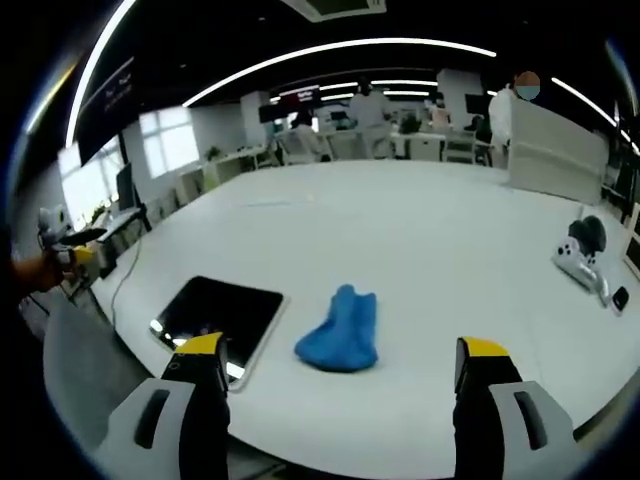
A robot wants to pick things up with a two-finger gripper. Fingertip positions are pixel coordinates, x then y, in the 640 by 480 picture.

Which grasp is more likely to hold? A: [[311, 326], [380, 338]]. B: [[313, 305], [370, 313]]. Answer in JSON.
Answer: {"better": "A", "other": "finger_hits_object"}

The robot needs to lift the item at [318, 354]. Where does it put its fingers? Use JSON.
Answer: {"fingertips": [[308, 329], [380, 328]]}

